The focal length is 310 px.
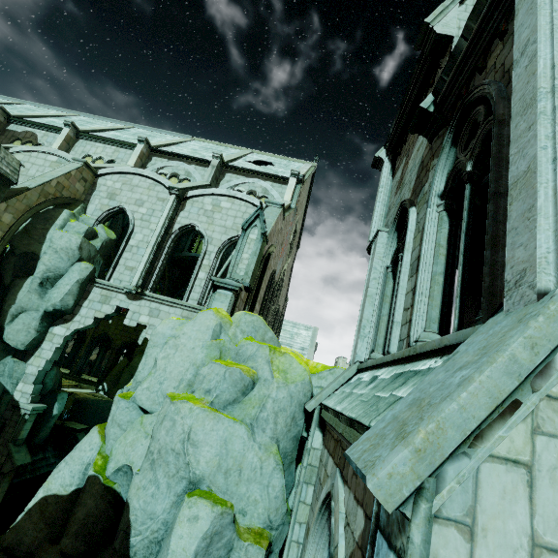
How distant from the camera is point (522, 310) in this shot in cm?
215

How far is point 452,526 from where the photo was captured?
1568 mm

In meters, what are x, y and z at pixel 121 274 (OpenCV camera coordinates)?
(-8.58, -0.23, 17.27)

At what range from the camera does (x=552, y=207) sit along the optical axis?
2265 mm

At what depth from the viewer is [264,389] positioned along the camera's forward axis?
8.30 m

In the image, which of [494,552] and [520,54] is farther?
[520,54]

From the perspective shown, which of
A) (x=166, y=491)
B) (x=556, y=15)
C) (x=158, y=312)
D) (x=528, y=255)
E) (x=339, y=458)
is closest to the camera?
(x=528, y=255)

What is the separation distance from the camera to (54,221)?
1696 centimetres

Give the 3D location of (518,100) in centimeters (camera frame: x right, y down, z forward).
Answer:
(237, -177, 299)

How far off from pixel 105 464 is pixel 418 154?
40.6 ft

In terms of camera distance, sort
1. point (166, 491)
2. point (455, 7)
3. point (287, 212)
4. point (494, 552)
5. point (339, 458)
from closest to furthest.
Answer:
point (494, 552)
point (339, 458)
point (166, 491)
point (455, 7)
point (287, 212)

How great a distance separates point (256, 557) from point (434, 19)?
1316 cm

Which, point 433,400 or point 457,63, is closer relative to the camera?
point 433,400

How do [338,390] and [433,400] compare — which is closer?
[433,400]

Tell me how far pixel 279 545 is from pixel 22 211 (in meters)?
17.7

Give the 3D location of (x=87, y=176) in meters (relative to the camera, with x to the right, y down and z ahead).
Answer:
(-11.32, -6.05, 18.83)

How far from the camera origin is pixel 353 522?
3733mm

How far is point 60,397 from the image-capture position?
16791 millimetres

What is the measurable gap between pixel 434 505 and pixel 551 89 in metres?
3.42

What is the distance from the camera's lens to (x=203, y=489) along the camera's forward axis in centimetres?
697

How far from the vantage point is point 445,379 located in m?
2.08

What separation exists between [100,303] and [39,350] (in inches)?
137

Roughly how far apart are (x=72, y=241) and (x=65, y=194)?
10.6ft
